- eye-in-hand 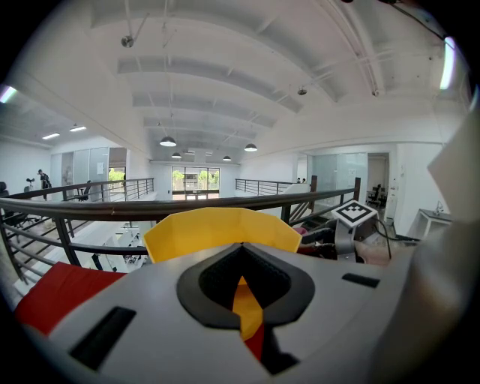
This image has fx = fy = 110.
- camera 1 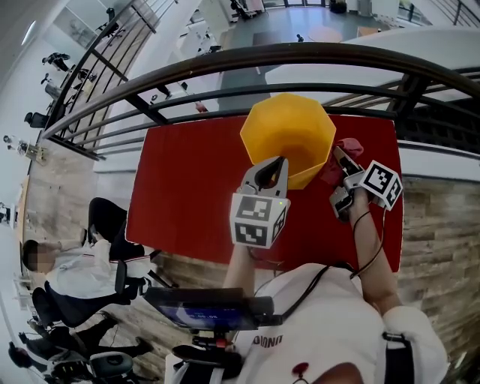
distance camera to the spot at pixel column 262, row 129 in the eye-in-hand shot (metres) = 4.52
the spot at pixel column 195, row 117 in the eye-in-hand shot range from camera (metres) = 3.42
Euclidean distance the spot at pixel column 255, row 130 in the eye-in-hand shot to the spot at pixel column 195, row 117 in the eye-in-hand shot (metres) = 2.54
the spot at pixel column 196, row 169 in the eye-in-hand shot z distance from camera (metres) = 5.95
